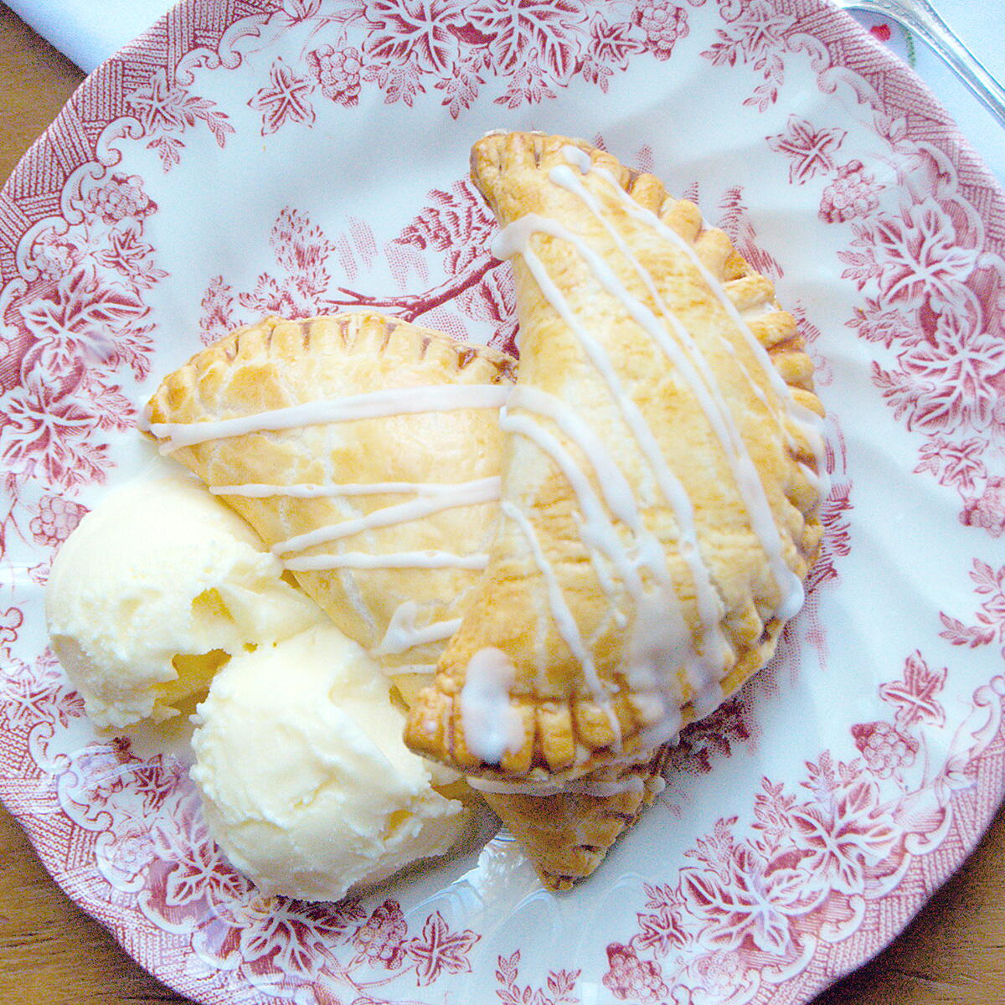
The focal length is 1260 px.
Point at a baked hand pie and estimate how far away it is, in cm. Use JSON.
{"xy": [627, 479], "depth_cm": 23.3}
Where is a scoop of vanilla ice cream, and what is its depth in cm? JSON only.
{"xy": [315, 770], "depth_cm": 26.8}
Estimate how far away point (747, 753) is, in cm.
28.5
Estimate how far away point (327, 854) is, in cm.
27.3
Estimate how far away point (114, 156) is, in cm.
29.7
